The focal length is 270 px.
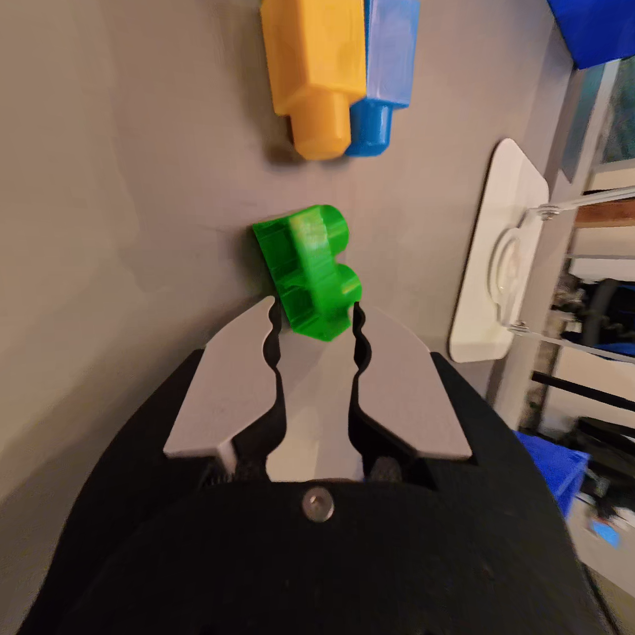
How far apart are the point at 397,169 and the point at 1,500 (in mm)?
258

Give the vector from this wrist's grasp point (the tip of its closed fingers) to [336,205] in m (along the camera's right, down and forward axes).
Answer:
(0.011, -0.060, 0.015)

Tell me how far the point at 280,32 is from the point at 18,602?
253 millimetres

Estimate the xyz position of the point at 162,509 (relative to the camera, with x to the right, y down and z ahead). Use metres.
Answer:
(-0.031, 0.038, 0.053)

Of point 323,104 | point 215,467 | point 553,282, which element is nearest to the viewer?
point 215,467

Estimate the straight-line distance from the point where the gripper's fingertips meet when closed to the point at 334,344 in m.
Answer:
0.05

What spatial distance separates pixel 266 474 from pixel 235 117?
0.461 feet

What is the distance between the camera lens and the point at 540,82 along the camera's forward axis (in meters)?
0.28

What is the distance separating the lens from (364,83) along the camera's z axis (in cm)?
11.4

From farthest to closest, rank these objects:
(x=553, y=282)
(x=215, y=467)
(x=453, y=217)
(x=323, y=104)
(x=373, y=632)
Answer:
1. (x=553, y=282)
2. (x=453, y=217)
3. (x=323, y=104)
4. (x=215, y=467)
5. (x=373, y=632)

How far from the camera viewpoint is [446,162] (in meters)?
0.21

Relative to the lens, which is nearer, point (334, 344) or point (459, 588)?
point (459, 588)

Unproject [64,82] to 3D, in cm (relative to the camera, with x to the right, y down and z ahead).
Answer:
(-8.3, -7.7, 8.7)

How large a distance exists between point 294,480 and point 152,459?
0.15m

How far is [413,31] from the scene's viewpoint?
12.1 cm

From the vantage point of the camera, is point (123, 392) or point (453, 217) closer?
point (123, 392)

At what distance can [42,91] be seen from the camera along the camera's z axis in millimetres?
85

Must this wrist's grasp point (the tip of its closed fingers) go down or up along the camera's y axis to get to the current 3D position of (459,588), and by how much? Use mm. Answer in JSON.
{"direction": "down", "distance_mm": 49}

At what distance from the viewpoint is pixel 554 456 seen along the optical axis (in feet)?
0.98

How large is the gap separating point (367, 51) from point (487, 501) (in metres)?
0.16

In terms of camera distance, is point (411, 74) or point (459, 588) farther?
point (411, 74)

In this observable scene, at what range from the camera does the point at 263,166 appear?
131mm

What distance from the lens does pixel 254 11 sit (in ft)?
0.38

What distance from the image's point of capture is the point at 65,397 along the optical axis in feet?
0.34

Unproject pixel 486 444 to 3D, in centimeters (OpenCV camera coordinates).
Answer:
(4.1, 3.1, 6.5)

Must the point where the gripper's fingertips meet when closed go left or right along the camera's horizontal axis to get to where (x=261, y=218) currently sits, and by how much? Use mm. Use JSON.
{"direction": "left", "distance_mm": 29}

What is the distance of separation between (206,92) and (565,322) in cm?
479.6
